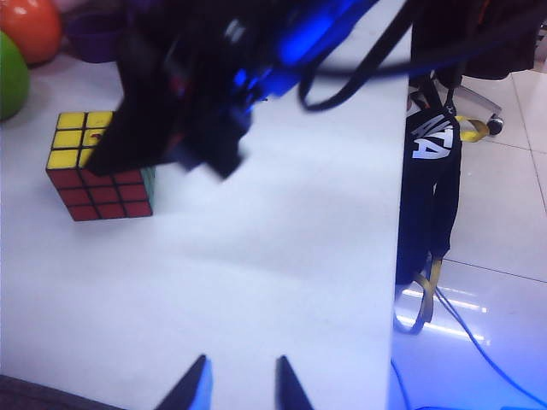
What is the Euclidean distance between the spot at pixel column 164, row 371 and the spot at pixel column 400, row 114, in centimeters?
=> I'd say 32.7 cm.
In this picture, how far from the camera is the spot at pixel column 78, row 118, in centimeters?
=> 27.8 cm from the camera.
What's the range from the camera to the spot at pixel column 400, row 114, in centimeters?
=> I'd estimate 40.8 cm.
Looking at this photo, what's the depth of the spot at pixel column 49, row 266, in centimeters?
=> Roughly 26.9 cm from the viewpoint.
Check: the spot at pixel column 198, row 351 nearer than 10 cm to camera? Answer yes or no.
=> no
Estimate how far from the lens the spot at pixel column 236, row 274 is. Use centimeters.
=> I'd say 27.8 cm.
